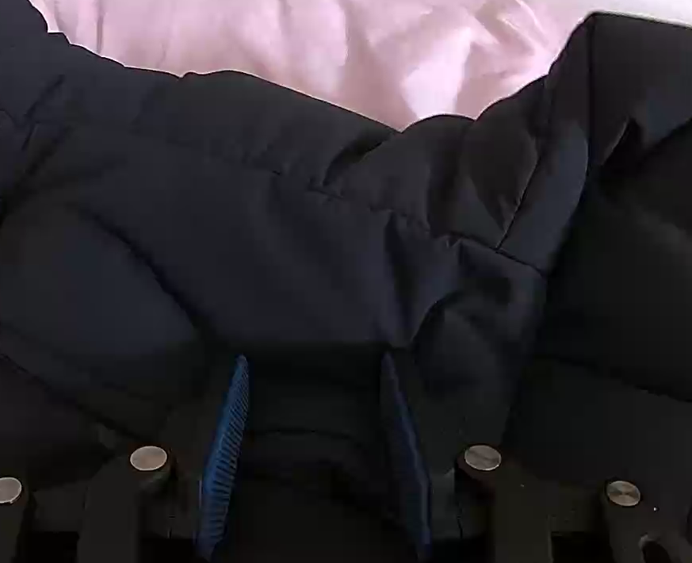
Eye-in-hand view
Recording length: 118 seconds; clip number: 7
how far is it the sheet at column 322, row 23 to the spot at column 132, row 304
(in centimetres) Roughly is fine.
23 centimetres
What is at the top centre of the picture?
Wrinkled pink cloth
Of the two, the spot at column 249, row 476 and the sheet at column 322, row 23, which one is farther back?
the sheet at column 322, row 23
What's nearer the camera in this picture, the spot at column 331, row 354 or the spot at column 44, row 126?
the spot at column 331, row 354
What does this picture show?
A gripper with two blue ridged fingertips is in front of a dark, padded, jacket-like piece of fabric lying on pink cloth.
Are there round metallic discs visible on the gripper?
Yes, there are
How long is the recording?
The recording is 118 seconds long.
